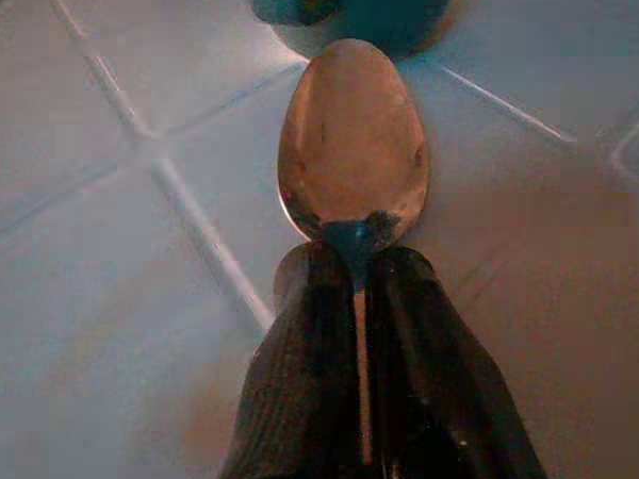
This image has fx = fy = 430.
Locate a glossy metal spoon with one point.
(350, 137)
